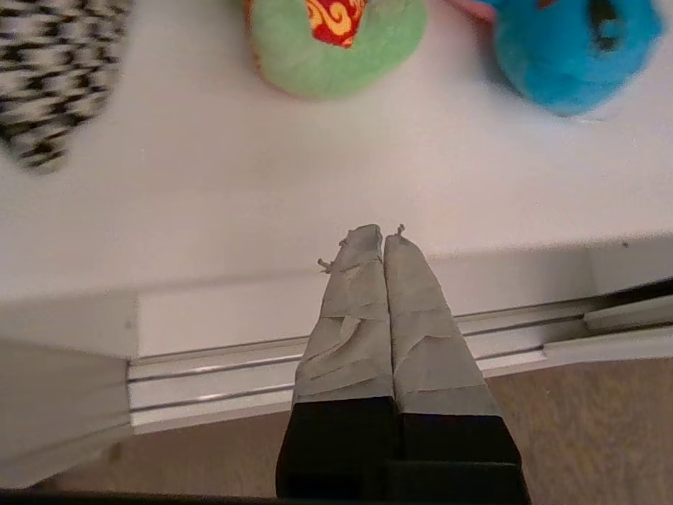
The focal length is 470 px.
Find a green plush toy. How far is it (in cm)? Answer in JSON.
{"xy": [366, 40], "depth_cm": 27.3}
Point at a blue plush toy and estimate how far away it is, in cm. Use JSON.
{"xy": [573, 43], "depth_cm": 26.8}
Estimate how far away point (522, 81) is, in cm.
29.2
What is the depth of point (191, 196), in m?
0.28
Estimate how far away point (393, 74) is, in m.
0.33
